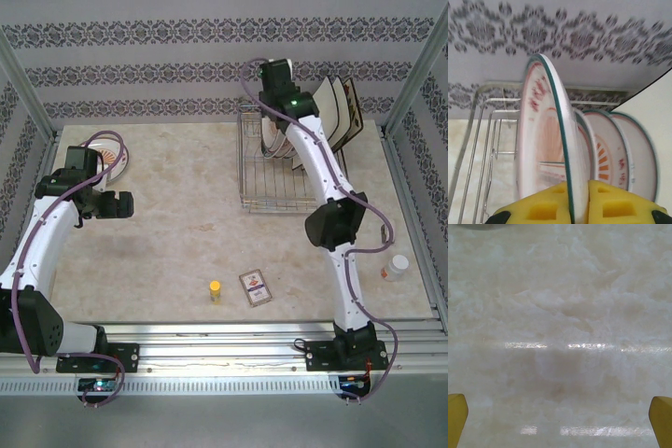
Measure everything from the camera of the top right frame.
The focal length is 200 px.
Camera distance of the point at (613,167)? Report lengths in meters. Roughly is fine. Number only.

0.23

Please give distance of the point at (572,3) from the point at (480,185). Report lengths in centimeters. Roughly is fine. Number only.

31

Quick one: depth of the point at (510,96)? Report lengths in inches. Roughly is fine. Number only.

13

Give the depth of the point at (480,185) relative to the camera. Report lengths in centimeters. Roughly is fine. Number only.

33

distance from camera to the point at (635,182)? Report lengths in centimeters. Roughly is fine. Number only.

23

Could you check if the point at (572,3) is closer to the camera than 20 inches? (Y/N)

Y

